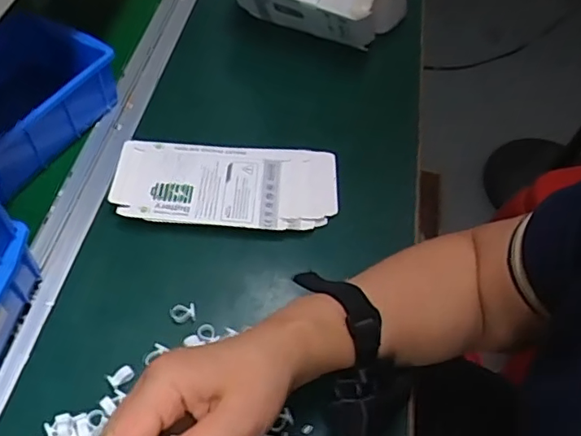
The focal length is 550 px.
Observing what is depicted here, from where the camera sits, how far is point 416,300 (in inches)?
15.40

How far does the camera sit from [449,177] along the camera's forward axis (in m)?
1.485

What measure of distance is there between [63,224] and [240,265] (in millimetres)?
168

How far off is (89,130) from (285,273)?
264mm

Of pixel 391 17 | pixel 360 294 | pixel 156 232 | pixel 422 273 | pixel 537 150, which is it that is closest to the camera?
pixel 360 294

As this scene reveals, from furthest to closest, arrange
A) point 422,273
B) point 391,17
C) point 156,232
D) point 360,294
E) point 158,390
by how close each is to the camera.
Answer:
point 391,17
point 156,232
point 422,273
point 360,294
point 158,390

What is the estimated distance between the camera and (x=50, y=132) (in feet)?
1.736

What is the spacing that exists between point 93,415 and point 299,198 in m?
0.247

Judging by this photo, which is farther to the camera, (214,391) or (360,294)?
(360,294)

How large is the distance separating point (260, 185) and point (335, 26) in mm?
221

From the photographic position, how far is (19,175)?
516mm

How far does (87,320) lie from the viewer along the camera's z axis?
0.436 metres

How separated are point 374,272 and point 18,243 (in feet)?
0.879

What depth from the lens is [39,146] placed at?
1.707ft

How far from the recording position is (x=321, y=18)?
0.607 meters

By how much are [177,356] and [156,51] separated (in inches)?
18.52

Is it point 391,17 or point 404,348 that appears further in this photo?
point 391,17

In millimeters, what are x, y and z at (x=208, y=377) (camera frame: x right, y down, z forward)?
(-43, 84, 291)

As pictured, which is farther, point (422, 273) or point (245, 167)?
point (245, 167)

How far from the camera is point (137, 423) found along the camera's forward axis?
0.923 feet

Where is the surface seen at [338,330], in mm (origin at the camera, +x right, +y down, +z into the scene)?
(30, 71, 345)

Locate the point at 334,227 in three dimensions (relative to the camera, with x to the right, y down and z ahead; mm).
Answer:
(40, 9, 507)

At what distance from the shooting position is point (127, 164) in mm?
514
